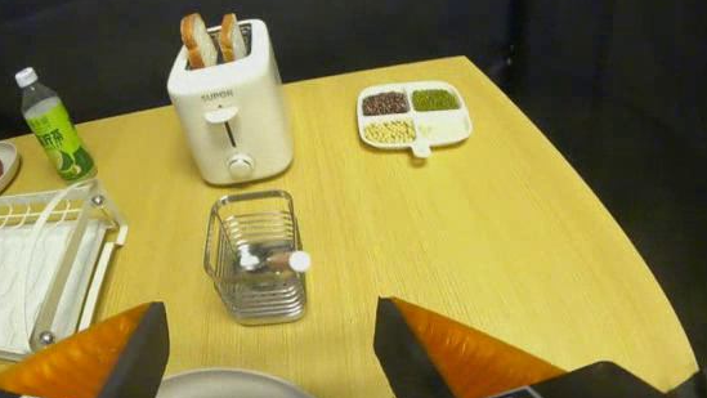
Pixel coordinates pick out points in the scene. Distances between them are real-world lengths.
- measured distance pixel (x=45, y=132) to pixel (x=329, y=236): 410 millimetres.
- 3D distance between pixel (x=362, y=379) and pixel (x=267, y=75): 357 millimetres.
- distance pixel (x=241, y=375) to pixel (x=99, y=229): 266 millimetres.
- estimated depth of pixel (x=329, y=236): 431 millimetres.
